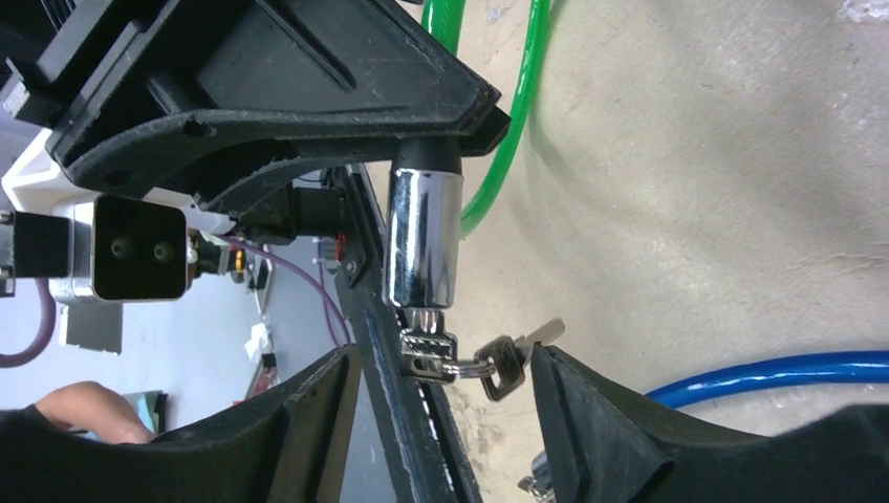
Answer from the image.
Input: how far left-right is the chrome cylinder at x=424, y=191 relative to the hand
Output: left: 0.6 cm
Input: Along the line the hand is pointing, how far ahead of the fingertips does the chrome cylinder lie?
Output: roughly 1.6 cm
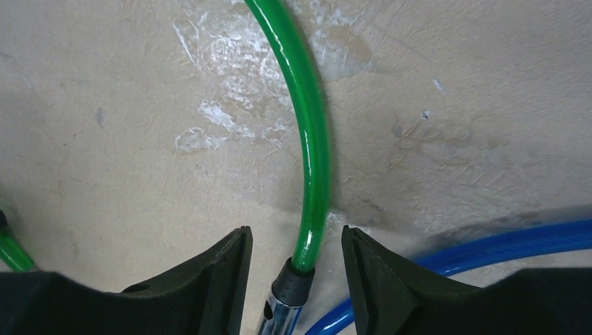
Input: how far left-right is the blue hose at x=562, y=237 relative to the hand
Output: right: 11.5 cm
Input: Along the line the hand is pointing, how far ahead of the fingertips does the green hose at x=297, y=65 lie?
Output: roughly 4.3 cm
